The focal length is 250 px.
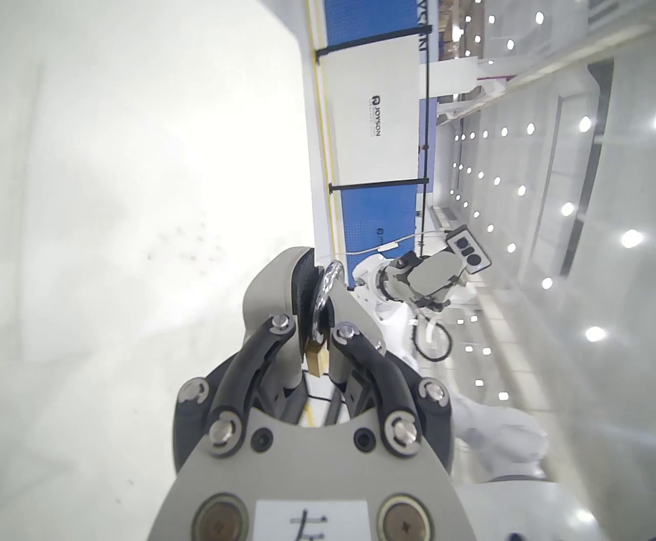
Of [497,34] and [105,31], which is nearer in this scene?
[105,31]

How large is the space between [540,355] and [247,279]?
8121 mm

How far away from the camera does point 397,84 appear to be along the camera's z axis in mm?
2366

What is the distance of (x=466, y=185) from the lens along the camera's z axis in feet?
25.71

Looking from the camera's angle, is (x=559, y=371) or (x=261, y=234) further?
(x=559, y=371)

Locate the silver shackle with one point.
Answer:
(328,276)

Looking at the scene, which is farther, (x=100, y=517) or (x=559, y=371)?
(x=559, y=371)

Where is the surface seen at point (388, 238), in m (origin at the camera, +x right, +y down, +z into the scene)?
(0.908, -0.417, 3.213)

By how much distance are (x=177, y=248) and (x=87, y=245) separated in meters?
0.08

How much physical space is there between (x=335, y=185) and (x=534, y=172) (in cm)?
559.9

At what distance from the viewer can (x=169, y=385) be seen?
25.6cm

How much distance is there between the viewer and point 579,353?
479.3 cm

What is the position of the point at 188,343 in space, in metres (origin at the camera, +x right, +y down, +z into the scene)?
(-0.150, 0.084, 0.277)

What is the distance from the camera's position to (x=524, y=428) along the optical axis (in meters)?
0.47

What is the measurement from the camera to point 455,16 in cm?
541.5

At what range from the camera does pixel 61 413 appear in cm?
16.1

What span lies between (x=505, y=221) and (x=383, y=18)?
256.39 inches

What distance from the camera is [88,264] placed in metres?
0.18
